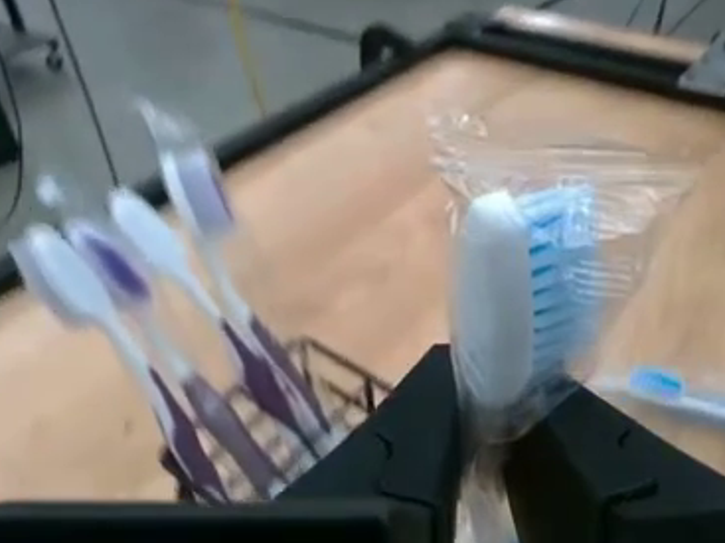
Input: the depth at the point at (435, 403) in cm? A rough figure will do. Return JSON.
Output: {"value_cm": 8}
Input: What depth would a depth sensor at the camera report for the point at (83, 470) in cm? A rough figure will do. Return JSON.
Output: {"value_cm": 35}
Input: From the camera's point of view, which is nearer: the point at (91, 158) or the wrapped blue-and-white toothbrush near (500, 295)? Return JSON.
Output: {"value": "wrapped blue-and-white toothbrush near (500, 295)"}
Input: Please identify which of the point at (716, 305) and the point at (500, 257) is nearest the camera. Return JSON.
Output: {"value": "point at (500, 257)"}
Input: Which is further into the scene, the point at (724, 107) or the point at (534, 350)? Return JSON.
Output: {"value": "point at (724, 107)"}
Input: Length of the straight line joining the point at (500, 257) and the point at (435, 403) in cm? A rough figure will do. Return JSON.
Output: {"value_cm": 2}
